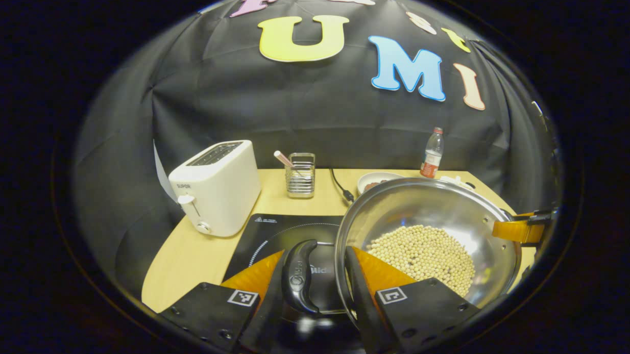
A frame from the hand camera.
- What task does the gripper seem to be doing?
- Handling a pan of beans
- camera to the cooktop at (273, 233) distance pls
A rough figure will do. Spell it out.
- two hundred sixty-one millimetres
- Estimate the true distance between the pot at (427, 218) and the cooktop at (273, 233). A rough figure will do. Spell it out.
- two hundred sixty-three millimetres
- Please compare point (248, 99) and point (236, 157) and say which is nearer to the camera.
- point (236, 157)
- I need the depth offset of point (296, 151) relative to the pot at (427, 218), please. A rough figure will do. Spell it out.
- three hundred sixty-nine millimetres
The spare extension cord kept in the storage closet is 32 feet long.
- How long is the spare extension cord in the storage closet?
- 32 feet
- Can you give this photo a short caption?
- Gripper at a tabletop cooking setup
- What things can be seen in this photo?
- A toaster, a cooktop, a metal pan of round beans, a small bottle, a clear container, a gripper and colorful letters on a black curtain.
